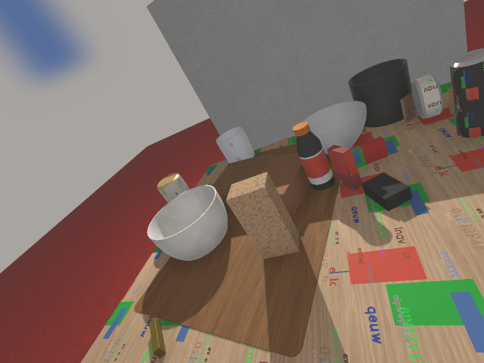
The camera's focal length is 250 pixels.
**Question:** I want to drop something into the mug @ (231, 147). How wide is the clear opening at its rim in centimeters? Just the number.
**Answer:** 9

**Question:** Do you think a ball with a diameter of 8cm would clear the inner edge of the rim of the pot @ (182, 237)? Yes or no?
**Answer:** yes

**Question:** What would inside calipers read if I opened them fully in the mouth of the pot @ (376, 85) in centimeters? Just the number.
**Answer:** 12

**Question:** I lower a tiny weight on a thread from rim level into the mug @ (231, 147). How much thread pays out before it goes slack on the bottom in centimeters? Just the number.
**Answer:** 9

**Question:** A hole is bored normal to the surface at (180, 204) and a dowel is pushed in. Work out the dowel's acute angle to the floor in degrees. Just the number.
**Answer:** 3

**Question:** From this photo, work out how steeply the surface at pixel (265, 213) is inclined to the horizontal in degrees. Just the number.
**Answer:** 90

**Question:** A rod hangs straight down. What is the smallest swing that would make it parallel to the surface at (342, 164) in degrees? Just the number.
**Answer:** 1

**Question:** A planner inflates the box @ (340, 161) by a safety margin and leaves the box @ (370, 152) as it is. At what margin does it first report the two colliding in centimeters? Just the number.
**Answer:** 3

